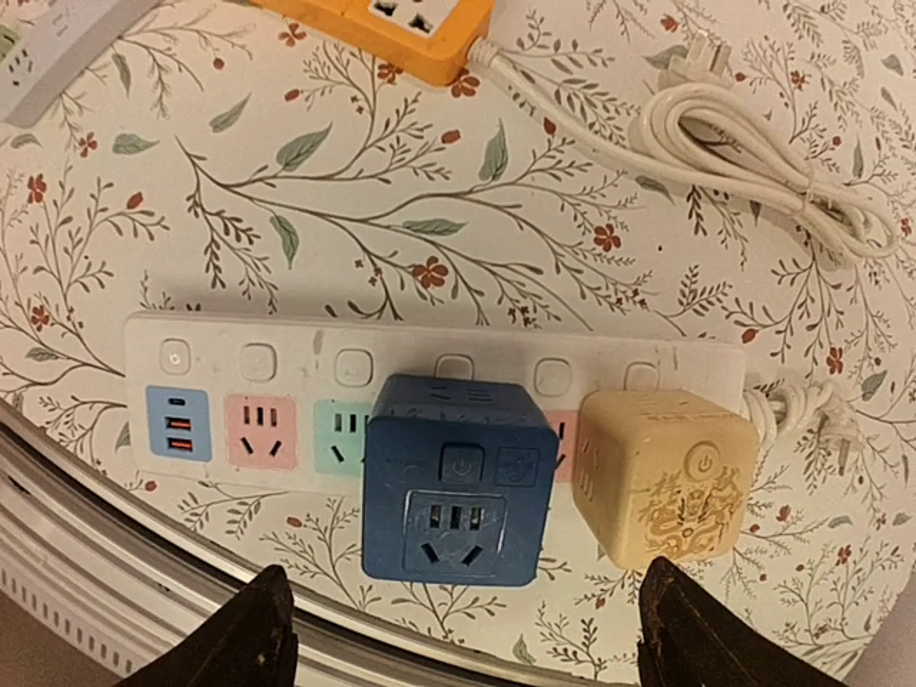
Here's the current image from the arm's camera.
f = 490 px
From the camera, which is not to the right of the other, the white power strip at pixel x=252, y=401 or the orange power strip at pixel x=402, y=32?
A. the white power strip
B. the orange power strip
A
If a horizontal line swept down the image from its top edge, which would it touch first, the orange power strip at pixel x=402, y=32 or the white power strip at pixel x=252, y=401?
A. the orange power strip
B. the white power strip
A
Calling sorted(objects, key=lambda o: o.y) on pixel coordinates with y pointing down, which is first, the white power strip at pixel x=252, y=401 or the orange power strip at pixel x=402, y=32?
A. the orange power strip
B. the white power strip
A
